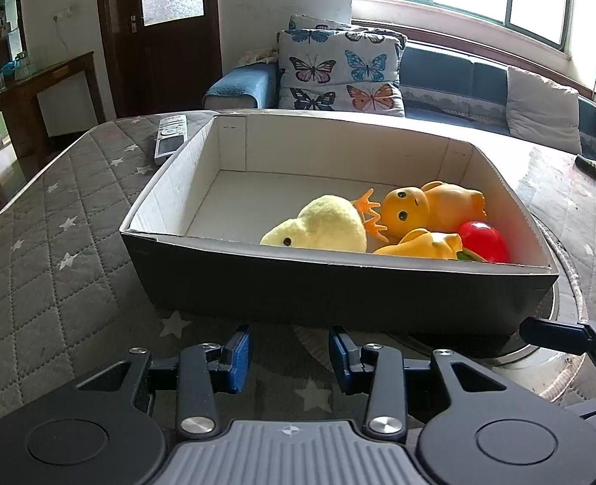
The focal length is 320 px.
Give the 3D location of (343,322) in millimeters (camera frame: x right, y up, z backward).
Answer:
(29, -51, -200)

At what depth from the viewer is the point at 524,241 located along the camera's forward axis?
0.198 meters

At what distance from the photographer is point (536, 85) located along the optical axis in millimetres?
1354

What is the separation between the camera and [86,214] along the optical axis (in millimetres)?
309

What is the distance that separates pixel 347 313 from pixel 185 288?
0.333 ft

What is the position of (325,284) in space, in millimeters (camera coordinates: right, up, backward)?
(15, -23, -172)

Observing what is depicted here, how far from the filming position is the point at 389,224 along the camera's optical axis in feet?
0.810

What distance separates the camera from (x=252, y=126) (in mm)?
309

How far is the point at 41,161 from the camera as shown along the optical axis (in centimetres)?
196.3

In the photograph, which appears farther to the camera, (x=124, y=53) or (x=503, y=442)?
(x=124, y=53)

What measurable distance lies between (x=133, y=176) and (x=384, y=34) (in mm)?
1560

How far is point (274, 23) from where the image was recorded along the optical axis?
1.561 meters

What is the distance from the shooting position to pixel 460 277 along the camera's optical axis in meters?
0.158

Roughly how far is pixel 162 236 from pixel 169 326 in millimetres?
74

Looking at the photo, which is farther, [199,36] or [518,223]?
[199,36]

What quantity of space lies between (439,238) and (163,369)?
6.42 inches

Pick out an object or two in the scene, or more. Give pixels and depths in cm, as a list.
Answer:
- small yellow duck [424,245]: 18.2 cm
- remote control [171,136]: 41.8 cm
- red ball [483,240]: 20.7 cm
- orange rubber duck [433,210]: 24.5 cm
- yellow plush chick [320,227]: 20.4 cm
- dark cardboard box [333,293]: 17.7 cm

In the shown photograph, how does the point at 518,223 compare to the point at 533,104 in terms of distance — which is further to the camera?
the point at 533,104
